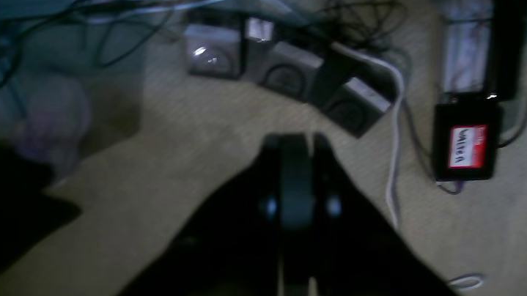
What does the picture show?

A dim, blurry view from above of a dark gripper over a brownish surface, with small dark boxes, tangled cables and a black device with a red label around it.

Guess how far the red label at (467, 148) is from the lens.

70.8 cm from the camera.

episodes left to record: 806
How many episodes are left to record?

There are 806 episodes left to record.

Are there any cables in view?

Yes, there are several cables in view.

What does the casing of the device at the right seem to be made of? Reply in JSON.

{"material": "plastic"}

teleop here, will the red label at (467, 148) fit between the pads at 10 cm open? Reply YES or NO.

YES

